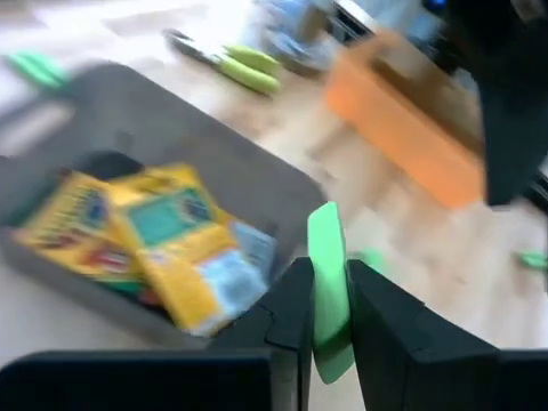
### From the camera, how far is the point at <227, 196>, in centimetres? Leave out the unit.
32.0

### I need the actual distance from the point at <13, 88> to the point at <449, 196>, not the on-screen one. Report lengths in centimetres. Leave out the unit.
47.0

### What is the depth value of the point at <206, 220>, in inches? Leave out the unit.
10.9

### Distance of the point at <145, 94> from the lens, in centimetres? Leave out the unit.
27.7

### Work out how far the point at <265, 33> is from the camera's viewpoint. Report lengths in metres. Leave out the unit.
0.520

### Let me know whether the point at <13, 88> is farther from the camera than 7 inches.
Yes.

